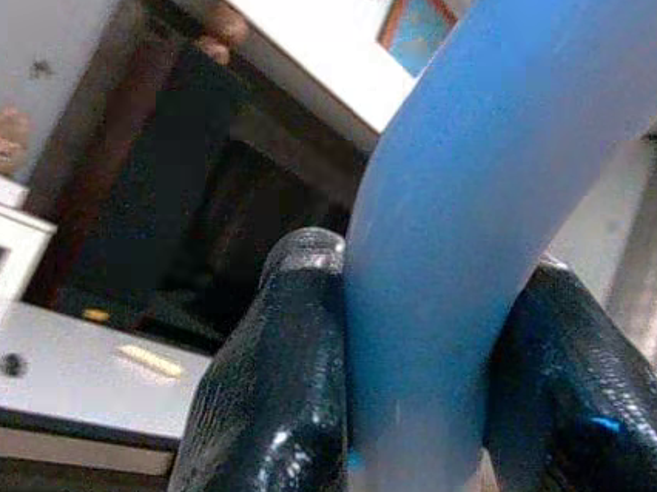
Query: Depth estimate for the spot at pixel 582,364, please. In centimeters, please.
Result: 6.1 cm
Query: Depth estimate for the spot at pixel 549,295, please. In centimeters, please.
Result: 7.2 cm
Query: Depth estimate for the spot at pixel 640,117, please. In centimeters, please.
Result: 6.2 cm
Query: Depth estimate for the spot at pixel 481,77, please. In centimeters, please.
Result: 6.1 cm
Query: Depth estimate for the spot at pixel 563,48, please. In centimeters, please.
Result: 5.8 cm
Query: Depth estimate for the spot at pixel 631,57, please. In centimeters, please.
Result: 5.9 cm
